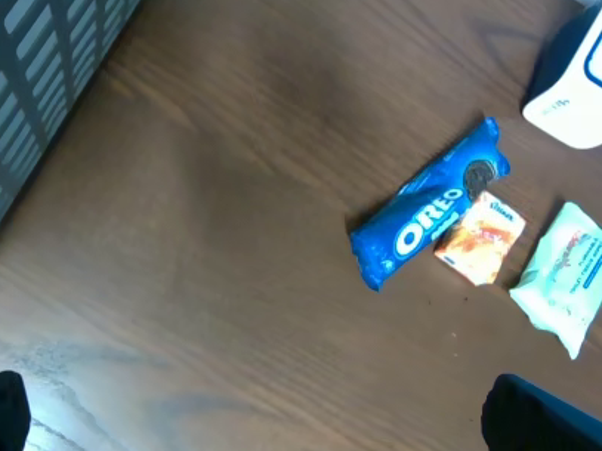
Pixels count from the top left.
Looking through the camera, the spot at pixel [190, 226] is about 389 mm away.
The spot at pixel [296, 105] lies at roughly 435 mm from the camera.
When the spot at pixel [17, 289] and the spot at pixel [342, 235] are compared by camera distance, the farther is the spot at pixel [342, 235].
